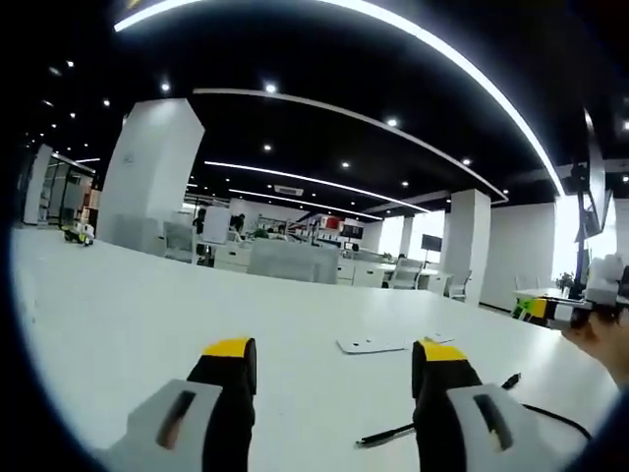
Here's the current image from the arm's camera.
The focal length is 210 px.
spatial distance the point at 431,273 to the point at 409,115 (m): 2.33
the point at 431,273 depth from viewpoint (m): 2.73
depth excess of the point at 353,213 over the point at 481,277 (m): 1.97
